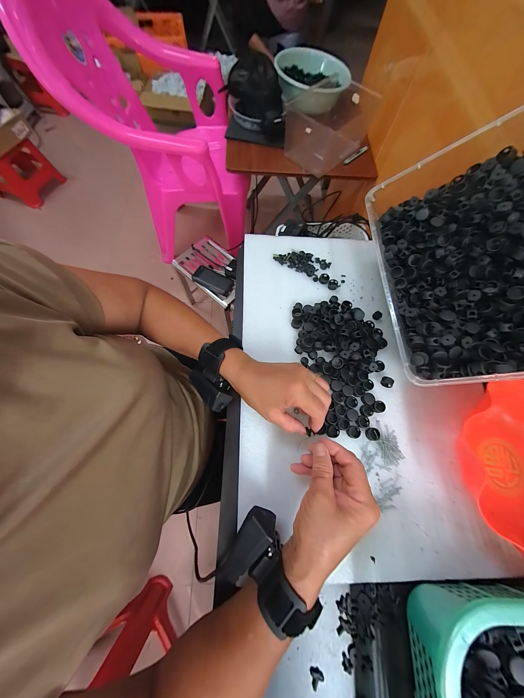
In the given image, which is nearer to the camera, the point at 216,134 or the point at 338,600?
the point at 338,600

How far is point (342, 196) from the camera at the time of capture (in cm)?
138.8

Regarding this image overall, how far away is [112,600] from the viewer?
18.3 centimetres

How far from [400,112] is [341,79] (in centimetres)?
28.4

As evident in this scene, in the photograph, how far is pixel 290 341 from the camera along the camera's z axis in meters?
0.36

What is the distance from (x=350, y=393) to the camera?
0.33 metres

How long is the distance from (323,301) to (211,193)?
84.5 cm

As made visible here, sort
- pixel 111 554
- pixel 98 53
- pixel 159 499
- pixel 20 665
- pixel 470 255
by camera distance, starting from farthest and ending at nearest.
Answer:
1. pixel 98 53
2. pixel 470 255
3. pixel 159 499
4. pixel 111 554
5. pixel 20 665

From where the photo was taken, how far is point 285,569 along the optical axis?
0.692ft

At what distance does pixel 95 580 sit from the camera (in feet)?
0.56

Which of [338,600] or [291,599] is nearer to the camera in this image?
[291,599]

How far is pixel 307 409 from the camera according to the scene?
9.81 inches

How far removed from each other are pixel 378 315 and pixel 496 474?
274 mm

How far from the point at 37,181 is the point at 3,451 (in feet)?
7.02

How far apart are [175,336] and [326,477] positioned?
24.9 centimetres

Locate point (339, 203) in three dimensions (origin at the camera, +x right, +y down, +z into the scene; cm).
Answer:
(49.6, -93.4, 143.3)

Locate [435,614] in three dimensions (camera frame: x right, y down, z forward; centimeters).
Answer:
(17.6, 27.0, 22.7)

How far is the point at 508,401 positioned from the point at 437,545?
22.0cm

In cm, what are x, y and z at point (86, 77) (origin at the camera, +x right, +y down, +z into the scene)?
(-60.4, -93.7, 77.3)

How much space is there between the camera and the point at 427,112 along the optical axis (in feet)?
2.48

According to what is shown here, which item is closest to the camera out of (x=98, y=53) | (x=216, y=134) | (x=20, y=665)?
(x=20, y=665)

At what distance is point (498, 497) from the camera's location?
0.974 feet
